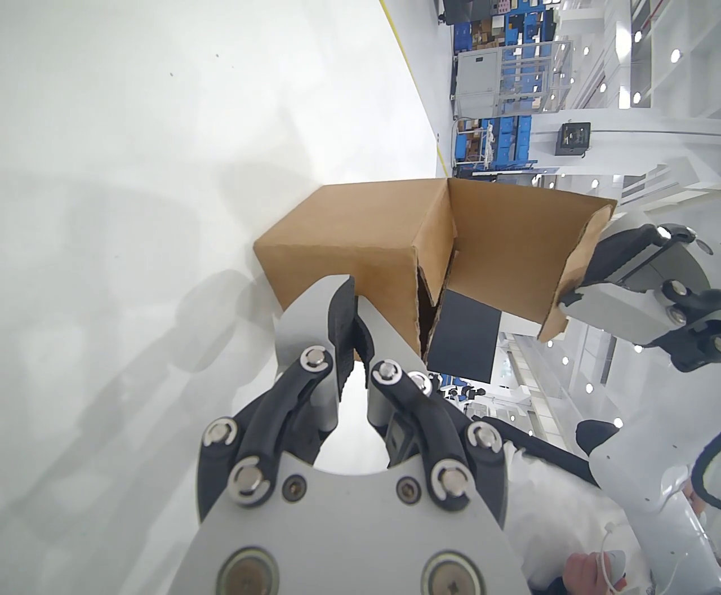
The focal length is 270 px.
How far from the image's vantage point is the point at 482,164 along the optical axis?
20.166 feet

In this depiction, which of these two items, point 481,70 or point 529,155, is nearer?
point 481,70

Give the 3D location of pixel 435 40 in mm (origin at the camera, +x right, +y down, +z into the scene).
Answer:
(1039, -3222, 3138)

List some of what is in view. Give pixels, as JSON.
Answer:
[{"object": "white table", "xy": [140, 169]}, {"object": "brown carton", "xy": [348, 242]}]

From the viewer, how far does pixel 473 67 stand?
14.706ft

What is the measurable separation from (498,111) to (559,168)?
246.8 cm

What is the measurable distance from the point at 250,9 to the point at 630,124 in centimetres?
907.2

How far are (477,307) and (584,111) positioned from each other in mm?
7818

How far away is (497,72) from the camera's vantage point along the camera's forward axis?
4.419 metres

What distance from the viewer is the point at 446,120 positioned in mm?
4504

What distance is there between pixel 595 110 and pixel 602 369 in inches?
241.20

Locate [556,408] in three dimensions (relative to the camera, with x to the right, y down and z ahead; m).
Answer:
(5.207, 2.743, 6.583)

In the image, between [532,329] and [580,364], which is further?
[580,364]

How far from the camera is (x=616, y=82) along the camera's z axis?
5267 millimetres

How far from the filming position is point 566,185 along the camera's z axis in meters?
6.904

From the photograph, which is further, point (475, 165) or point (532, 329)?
point (475, 165)

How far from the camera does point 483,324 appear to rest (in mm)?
1064

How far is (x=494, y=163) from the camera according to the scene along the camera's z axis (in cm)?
620.1
